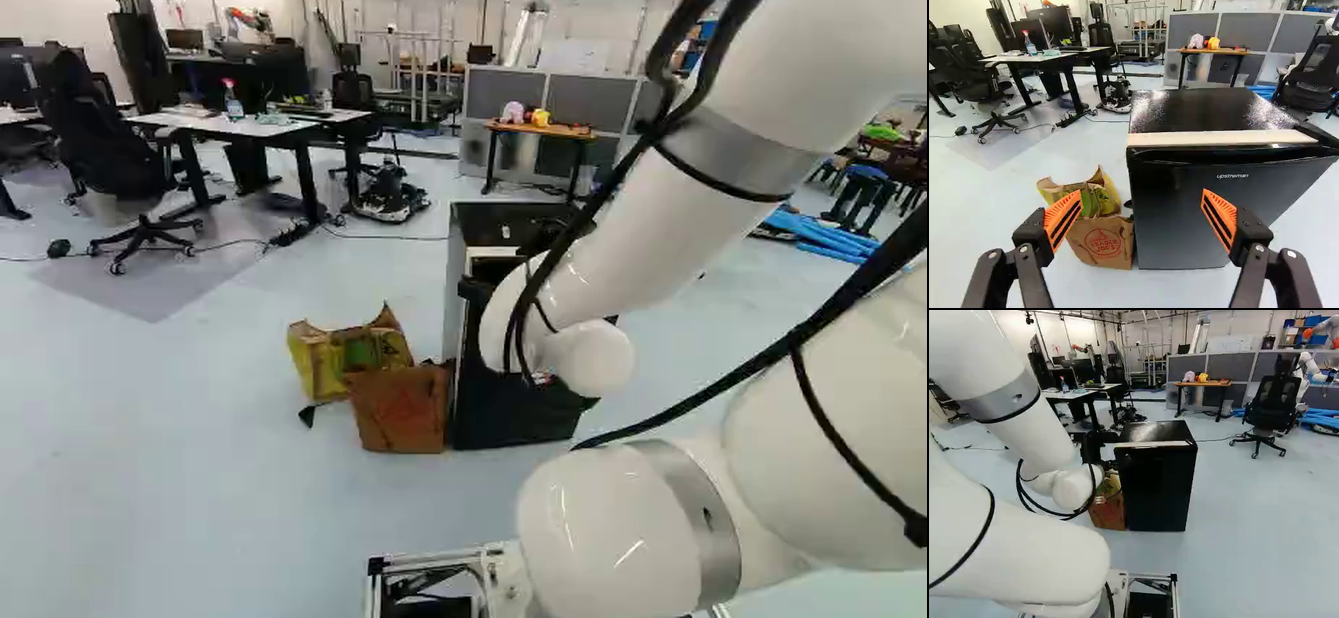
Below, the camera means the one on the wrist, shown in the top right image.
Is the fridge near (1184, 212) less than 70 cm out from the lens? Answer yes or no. yes
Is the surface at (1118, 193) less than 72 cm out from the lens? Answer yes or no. no
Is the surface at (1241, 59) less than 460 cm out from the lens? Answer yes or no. yes
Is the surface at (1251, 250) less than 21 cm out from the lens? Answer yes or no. yes
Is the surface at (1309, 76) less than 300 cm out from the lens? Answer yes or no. yes
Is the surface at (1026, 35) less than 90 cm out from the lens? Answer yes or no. no
